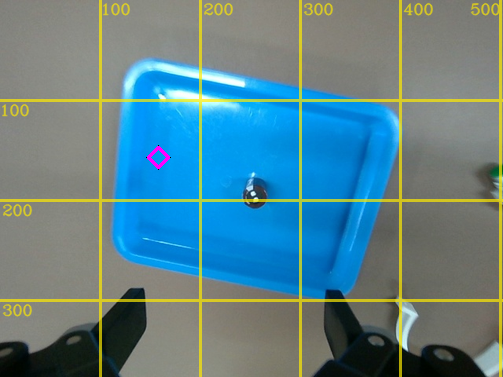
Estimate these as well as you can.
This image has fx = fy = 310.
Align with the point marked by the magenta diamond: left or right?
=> Left.
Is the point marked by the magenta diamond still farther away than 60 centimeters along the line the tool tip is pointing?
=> No.
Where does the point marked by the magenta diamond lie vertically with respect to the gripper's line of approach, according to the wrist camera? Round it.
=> Up by 9 centimeters.
